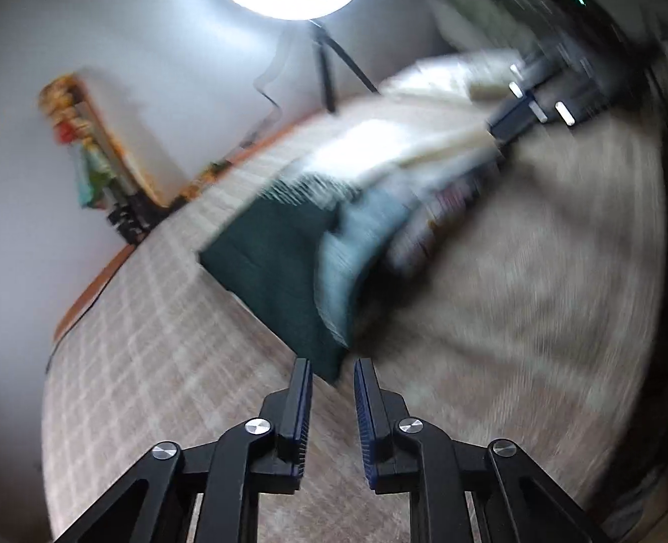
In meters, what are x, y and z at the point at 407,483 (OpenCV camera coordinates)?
(0.019, 0.053, 0.063)

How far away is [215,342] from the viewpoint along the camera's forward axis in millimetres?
267

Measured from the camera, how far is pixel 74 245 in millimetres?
379

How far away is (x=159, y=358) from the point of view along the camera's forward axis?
10.81 inches

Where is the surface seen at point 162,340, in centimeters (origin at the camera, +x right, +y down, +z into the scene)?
(-18.4, 7.3, 29.1)

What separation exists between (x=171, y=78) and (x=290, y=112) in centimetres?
24.6

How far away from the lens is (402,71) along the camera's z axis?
0.69 meters

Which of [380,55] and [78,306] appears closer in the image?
[78,306]

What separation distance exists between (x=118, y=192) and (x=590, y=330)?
2.005ft

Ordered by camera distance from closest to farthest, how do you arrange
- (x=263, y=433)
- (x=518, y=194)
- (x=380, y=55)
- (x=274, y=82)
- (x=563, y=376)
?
(x=263, y=433)
(x=563, y=376)
(x=518, y=194)
(x=274, y=82)
(x=380, y=55)

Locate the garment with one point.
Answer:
(278, 250)

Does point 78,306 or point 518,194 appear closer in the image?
point 518,194

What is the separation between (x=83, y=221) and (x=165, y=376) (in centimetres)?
33.0

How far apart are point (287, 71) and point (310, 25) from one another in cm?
10.5

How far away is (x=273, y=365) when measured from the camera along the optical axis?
0.23 meters

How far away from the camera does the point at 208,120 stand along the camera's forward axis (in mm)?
481

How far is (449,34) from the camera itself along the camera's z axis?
25.56 inches

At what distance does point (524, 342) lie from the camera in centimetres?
15.9
